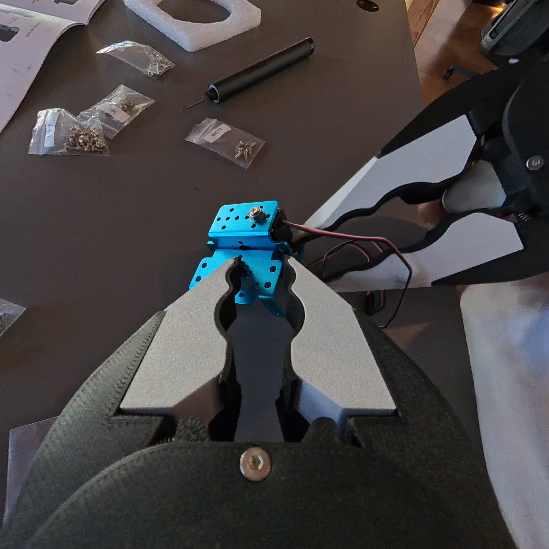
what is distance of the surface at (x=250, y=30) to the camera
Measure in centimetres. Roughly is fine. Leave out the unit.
33
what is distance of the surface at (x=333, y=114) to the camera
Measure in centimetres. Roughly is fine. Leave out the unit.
29
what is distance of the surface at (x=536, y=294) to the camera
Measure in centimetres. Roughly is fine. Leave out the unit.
17
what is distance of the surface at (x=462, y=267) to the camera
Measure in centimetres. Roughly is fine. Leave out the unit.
14
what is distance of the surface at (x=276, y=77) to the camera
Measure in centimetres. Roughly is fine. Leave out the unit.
30
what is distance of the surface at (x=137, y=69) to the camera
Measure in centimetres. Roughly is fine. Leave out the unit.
26
